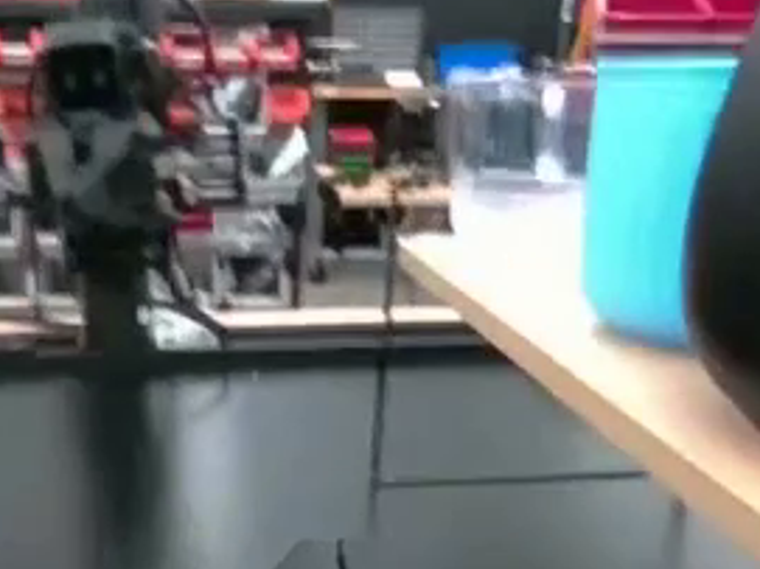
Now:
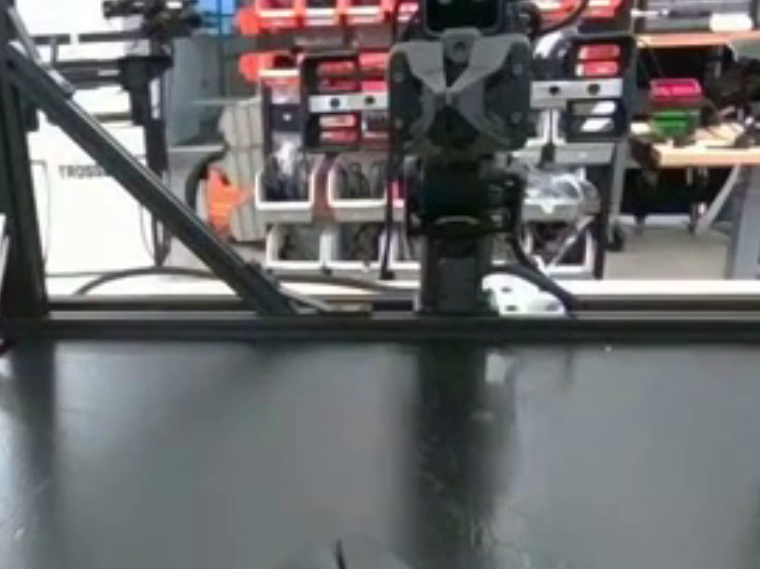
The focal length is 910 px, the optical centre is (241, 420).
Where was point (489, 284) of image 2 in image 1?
[146, 320]
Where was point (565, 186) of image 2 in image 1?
[258, 224]
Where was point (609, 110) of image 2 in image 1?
[295, 155]
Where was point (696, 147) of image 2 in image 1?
[372, 189]
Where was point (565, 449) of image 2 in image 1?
[205, 472]
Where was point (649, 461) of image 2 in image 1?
[278, 477]
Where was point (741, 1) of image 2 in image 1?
[407, 61]
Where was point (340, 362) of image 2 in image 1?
[5, 400]
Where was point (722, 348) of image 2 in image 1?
[355, 372]
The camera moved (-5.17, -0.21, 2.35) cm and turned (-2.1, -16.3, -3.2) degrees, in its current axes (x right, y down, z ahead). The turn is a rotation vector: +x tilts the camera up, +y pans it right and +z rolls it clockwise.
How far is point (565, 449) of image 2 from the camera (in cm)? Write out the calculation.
Same point in image 1: (205, 472)
Lens distortion: small
With the camera's turn undone = (205, 472) rotated by (2.1, 16.3, 3.2) degrees = (466, 445)
Disparity in x = 466 − 565 = -99 px
Pixels from centre = 466 − 241 = 225 px
Depth = (focal length × move right − pixels from centre × move ahead) ÷ disparity = (910 × (-5.17) − 225 × 2.35) ÷ (-99) = (-4704.7 − 528.75) ÷ (-99) = -5233.45 ÷ (-99) = 52.9 cm
